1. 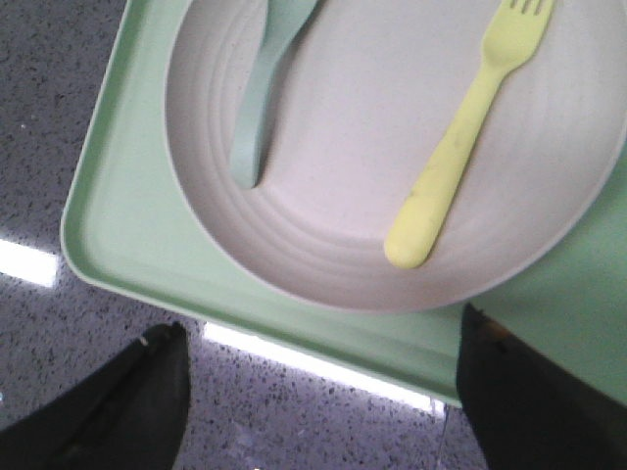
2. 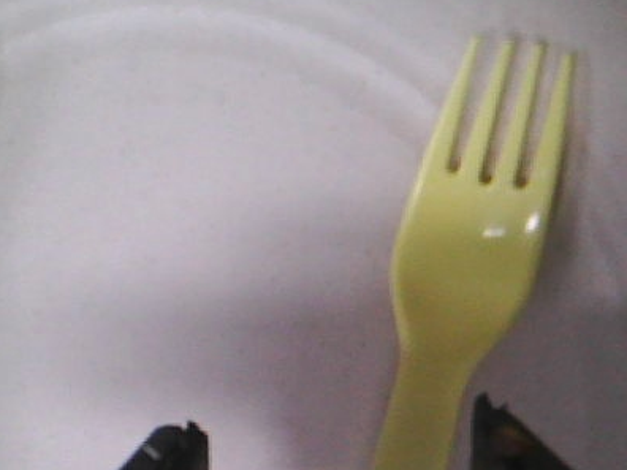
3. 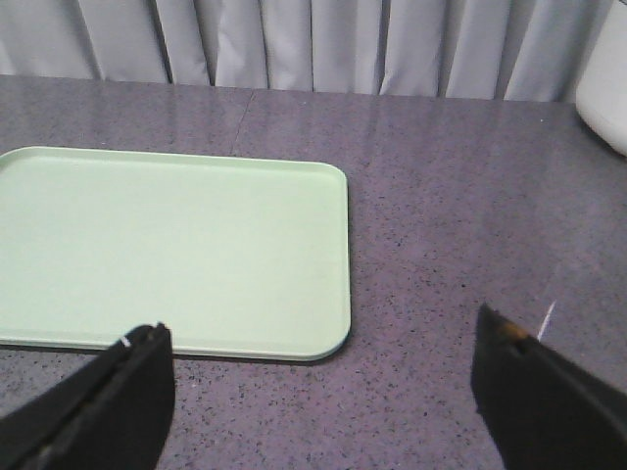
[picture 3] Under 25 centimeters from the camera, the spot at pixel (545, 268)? No.
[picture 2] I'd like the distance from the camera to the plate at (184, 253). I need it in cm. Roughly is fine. 16
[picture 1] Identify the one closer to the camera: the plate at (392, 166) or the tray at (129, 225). plate
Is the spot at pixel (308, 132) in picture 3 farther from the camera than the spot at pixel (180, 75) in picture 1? Yes.
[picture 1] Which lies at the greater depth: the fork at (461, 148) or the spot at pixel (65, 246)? spot at pixel (65, 246)
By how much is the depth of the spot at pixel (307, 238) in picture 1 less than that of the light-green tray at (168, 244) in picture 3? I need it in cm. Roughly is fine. 17
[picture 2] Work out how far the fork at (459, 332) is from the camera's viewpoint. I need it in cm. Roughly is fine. 14
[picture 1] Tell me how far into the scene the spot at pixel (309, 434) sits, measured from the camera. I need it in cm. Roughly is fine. 25
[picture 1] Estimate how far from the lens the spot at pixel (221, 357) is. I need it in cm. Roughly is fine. 27
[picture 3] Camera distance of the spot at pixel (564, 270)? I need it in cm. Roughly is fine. 43
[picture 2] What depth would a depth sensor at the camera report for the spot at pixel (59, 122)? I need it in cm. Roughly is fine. 16
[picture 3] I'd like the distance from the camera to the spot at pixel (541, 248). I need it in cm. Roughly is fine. 45
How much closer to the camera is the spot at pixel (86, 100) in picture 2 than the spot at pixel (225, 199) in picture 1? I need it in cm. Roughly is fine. 10
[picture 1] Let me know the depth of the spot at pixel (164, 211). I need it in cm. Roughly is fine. 29
